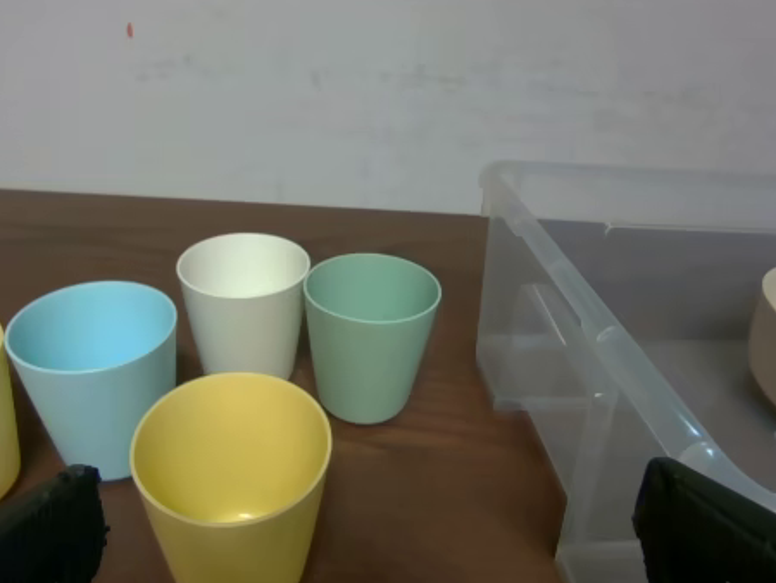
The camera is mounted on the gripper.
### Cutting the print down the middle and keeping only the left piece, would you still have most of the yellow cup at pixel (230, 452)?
yes

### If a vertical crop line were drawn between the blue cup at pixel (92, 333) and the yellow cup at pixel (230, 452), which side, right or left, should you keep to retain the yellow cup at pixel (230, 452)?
right

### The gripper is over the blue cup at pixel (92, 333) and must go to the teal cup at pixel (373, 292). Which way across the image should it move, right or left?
right

